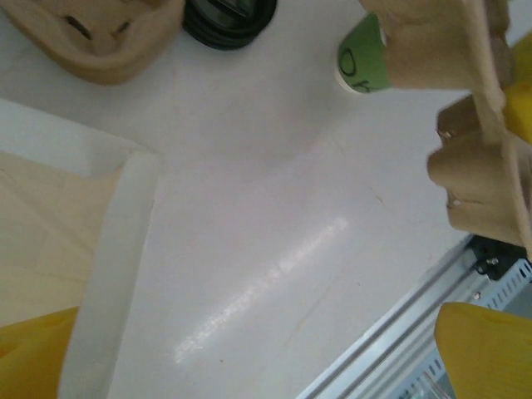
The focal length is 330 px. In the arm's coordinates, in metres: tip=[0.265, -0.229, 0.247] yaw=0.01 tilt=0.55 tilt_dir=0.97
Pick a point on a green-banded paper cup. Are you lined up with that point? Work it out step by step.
Green-banded paper cup: at (359, 62)
Spot straight below the gripper: (191, 235)
Offset right in the image ≈ 0.150 m
Offset up in the image ≈ 0.159 m
Image right, in the arm's axes = (cos(yaw), sin(yaw)) = (cos(0.01), sin(0.01)) = (1.000, 0.010)
Image up, in the arm's axes = (-sin(yaw), cos(yaw)) = (-0.010, 1.000)
Move = offset right × image right + offset up × image up = 0.150 × (1.000, 0.010) + 0.159 × (-0.010, 1.000) = (0.148, 0.161) m
Goal = tip + move = (0.265, -0.229) + (0.148, 0.161) = (0.413, -0.068) m
Distance to move = √(0.148² + 0.161²) = 0.219 m
Lined up (within 0.02 m)? 0.219 ≥ 0.02, so no
